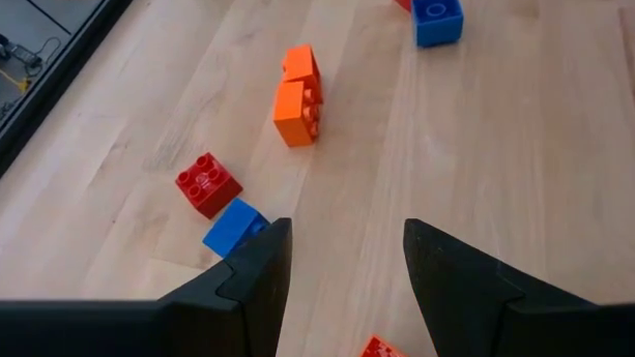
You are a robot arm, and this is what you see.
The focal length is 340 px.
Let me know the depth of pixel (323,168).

227 mm.

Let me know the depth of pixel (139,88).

326 mm.

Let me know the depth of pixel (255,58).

302 mm.

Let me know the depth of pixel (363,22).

291 mm.

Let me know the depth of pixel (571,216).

174 mm.

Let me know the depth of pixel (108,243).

242 mm.

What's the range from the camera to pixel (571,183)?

182 mm.

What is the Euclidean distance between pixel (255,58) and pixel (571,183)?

254 mm.

